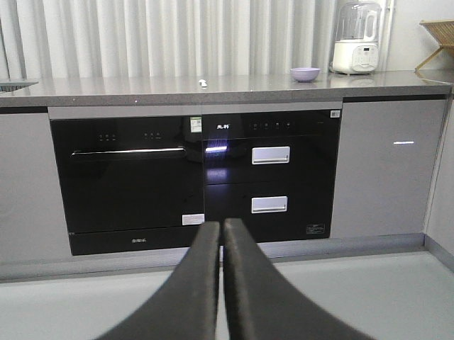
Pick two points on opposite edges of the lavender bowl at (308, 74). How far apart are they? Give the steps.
Physical span ≈ 11.7 cm
Edges: (291, 74), (318, 74)
Span in pixels = 318 - 291 = 27 px
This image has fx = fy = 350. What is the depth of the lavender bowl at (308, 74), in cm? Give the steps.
Distance = focal length · physical span / span in pixels = 350 · 11.7 / 27 = 151.7 cm
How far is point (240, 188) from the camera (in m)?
1.527
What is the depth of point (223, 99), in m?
1.381
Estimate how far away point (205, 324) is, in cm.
6.3
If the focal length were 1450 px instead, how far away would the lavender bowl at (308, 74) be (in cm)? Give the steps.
Distance = focal length · physical span / span in pixels = 1450 · 11.7 / 27 = 628.3 cm
